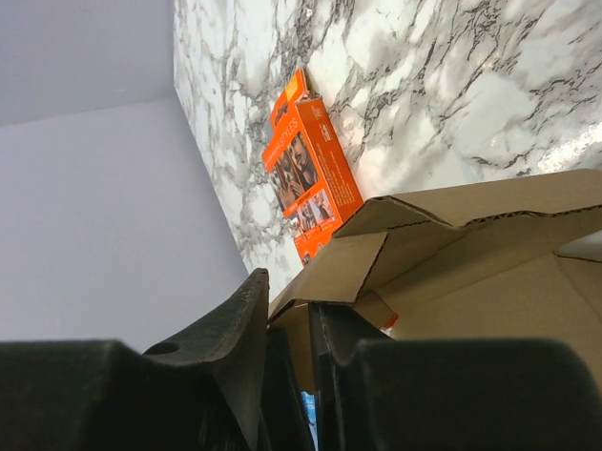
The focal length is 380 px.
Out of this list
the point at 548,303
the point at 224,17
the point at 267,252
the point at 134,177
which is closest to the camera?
the point at 548,303

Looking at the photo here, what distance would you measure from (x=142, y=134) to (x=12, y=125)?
21.2 cm

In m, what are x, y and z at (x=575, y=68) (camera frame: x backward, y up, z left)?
(-0.131, 0.056, -0.098)

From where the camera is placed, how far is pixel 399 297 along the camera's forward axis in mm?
224

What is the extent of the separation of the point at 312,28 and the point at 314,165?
97 mm

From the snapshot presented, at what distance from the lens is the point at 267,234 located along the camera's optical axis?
1.633ft

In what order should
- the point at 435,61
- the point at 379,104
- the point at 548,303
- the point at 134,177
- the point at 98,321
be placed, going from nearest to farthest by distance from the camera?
the point at 548,303 < the point at 435,61 < the point at 379,104 < the point at 98,321 < the point at 134,177

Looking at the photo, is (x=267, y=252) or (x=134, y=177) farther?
(x=134, y=177)

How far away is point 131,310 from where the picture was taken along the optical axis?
0.620 metres

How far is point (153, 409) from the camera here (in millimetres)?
41

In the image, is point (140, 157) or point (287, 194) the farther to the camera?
point (140, 157)

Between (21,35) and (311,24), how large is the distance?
0.488 m

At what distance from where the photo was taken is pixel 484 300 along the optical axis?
177 mm

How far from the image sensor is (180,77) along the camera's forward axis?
0.670 metres

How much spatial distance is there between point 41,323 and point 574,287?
2.229 ft

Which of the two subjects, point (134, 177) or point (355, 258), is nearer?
point (355, 258)

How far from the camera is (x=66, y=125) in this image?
0.689 meters

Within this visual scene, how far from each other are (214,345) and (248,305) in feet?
0.091

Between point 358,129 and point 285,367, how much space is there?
161 mm

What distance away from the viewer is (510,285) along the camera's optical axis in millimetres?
165

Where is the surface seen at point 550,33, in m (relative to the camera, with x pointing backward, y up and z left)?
(-0.135, 0.070, -0.091)

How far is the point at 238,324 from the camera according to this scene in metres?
0.090

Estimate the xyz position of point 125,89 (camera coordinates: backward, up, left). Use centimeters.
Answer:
(-70.2, 25.6, 32.9)
